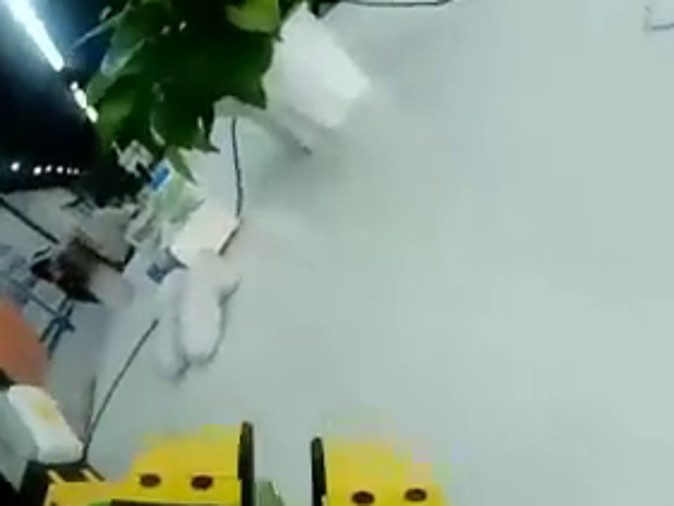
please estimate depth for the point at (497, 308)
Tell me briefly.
About 215 mm from the camera.
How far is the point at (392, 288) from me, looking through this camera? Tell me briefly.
Estimated at 294 mm.
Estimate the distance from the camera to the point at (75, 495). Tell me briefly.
Approximately 131 mm.
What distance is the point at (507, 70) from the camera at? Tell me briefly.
336 mm.
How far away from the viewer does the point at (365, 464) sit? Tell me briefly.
95 mm from the camera.
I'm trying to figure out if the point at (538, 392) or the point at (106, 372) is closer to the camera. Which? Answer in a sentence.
The point at (538, 392) is nearer.
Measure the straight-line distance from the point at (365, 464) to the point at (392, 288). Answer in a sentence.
My estimate is 202 mm.
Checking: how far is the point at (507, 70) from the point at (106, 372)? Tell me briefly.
~783 mm
